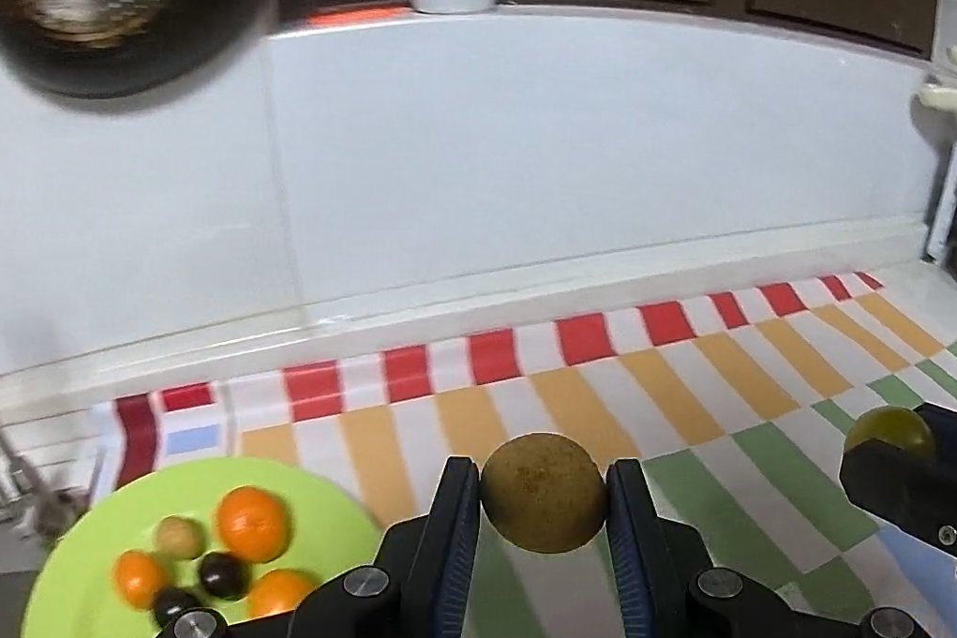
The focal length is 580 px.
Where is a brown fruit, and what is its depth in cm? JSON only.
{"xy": [540, 485], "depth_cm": 11.3}
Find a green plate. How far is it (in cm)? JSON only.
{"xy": [82, 595], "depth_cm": 21.4}
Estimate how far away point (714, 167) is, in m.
0.456
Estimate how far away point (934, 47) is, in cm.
57.1
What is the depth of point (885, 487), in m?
0.125
